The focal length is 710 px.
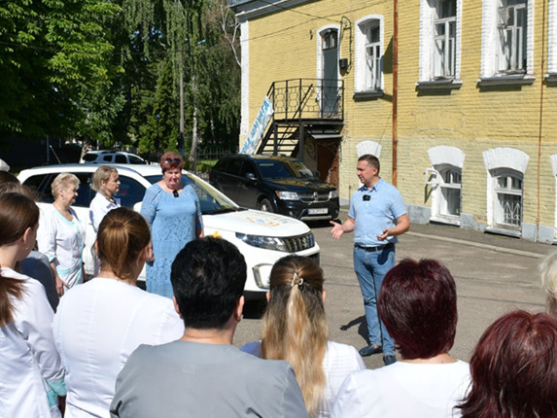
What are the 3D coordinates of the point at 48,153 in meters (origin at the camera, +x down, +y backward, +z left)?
(-2.98, -37.32, 12.30)

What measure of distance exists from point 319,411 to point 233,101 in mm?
43725

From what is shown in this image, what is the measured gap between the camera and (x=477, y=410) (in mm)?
2162

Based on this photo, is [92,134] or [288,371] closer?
[288,371]

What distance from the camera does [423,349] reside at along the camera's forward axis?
2558 millimetres

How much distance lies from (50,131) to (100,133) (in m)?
22.3

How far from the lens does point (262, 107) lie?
77.3 ft

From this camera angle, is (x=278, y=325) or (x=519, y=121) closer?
(x=278, y=325)

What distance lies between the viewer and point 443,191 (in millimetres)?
18628

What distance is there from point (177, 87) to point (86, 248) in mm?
41796

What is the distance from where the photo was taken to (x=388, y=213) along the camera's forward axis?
23.2ft

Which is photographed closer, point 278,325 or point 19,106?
point 278,325

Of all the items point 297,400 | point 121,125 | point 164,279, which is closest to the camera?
point 297,400

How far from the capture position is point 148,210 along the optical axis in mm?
6586

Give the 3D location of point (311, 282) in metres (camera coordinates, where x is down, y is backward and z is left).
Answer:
(0.33, -3.19, -0.15)

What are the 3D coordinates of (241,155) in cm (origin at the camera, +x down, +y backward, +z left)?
(-152, -1991, 104)

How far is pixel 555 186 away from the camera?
49.7 ft

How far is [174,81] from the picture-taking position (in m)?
45.2

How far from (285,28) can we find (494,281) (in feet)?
52.9

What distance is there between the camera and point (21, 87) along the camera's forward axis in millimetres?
20510

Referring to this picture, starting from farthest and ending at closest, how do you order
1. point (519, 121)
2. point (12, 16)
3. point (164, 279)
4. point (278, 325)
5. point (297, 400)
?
point (12, 16)
point (519, 121)
point (164, 279)
point (278, 325)
point (297, 400)

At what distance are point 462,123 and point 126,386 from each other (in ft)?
52.9

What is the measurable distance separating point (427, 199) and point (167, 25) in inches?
900
